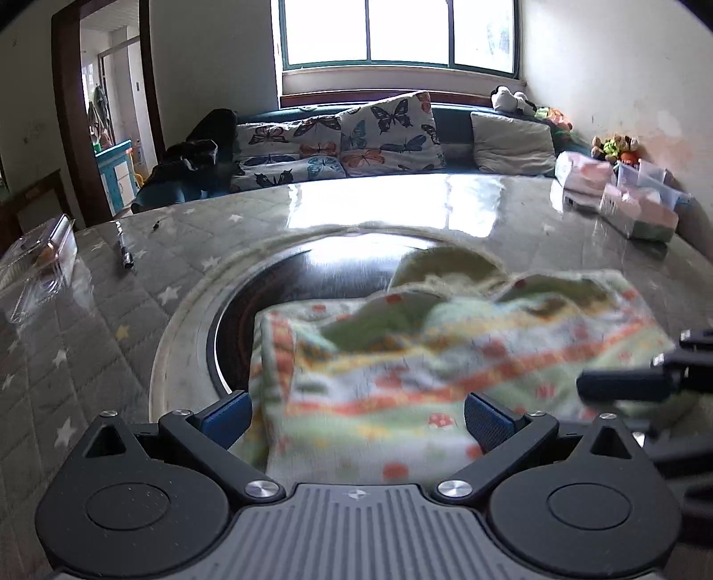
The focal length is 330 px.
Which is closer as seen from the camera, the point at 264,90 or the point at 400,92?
the point at 264,90

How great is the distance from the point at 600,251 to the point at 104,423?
45.8 cm

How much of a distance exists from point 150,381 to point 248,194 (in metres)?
0.376

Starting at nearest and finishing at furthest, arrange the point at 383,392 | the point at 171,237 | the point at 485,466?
the point at 485,466
the point at 383,392
the point at 171,237

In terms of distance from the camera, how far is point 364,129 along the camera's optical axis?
161.0 centimetres

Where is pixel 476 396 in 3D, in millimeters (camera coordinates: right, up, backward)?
(50, -35, -132)

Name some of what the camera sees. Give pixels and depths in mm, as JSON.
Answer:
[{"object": "pastel garment", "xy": [401, 379], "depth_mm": 178}, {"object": "quilted star-print table cover", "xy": [89, 312], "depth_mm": 260}]

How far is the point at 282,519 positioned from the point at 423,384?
0.433 feet

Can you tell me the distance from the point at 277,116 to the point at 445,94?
121.7cm

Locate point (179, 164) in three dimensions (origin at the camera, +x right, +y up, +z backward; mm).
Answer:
(-767, 636, -1156)

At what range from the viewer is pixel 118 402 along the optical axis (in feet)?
0.589

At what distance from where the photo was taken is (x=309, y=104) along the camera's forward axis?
6.162 ft

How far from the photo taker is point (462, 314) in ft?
0.694

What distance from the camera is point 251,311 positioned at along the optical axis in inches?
10.18

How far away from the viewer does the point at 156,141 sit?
1.612m

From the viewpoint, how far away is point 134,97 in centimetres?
265.4

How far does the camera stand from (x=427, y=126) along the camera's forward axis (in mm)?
1633

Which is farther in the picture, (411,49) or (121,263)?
(411,49)
